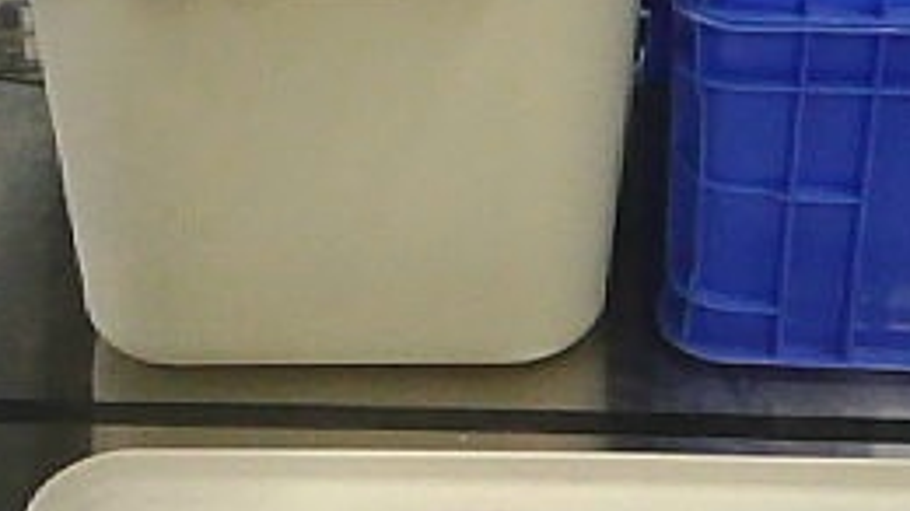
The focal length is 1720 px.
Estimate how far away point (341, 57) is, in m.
0.663
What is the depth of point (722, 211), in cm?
71.0
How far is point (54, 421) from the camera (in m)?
0.713
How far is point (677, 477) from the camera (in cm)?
66.0
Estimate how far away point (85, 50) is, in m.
0.662
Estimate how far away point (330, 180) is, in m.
0.687
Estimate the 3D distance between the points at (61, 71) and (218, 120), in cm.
6.6
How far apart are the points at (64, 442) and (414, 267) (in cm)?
15.9
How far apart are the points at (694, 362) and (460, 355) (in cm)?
10.1
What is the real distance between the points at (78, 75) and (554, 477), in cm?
24.2
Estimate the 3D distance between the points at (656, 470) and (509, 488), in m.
0.057
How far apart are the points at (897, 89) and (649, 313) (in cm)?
16.7
